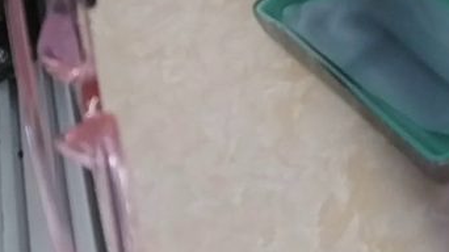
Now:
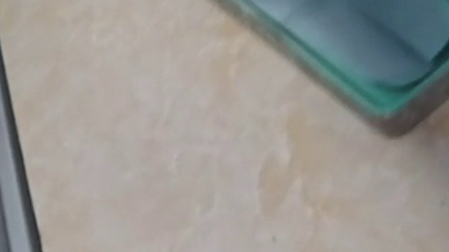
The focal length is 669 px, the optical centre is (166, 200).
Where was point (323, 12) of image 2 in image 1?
[384, 61]
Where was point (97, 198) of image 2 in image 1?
[165, 227]
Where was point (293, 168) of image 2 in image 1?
[351, 208]
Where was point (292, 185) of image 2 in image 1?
[349, 224]
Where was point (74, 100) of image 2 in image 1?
[144, 133]
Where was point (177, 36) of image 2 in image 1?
[245, 76]
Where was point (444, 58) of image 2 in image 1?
out of view
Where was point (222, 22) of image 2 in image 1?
[288, 66]
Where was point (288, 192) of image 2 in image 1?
[345, 230]
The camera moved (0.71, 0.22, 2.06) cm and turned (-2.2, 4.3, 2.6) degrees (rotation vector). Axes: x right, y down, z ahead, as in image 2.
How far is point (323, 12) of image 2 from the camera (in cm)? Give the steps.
In image 1: (384, 61)
Lens distortion: too large to triangulate
Estimated depth ≈ 29.6 cm
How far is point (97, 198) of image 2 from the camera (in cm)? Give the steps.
In image 1: (165, 227)
Lens distortion: small
Without the rotation = (165, 227) rotated by (2.2, -4.3, -2.6) degrees = (115, 202)
Shift in x = 115 − 97 = 18 px
Pixels from centre = 115 − 166 = -51 px
Depth = (focal length × move right − pixels from centre × move ahead) / shift = (669 × 0.71 − (-51) × 2.06) / 18 = (474.99 − (-105.06)) / 18 = 580.05 / 18 = 32.2 cm
